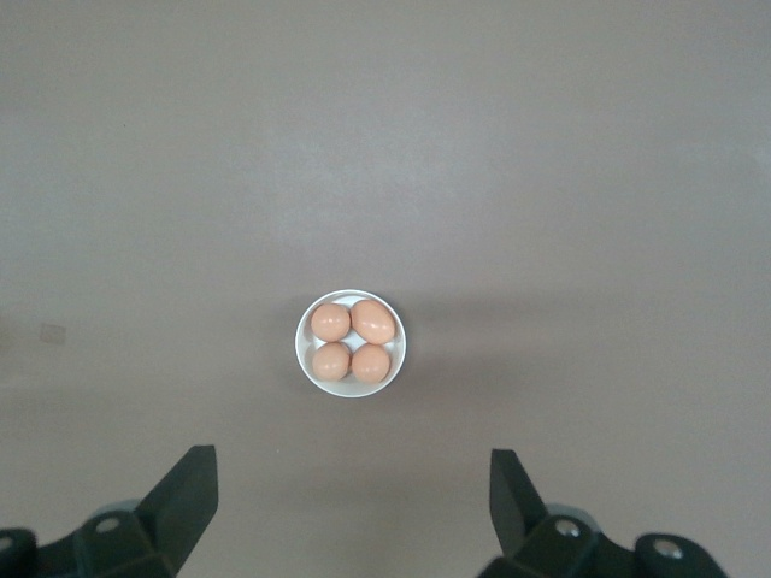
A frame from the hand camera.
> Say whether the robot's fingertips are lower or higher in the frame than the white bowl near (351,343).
Lower.
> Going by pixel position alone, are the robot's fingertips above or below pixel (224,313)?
Below.
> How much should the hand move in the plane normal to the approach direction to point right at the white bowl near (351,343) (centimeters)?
Left by 2.8 cm, down by 4.2 cm.
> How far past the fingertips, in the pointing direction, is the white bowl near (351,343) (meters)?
About 0.361 m.
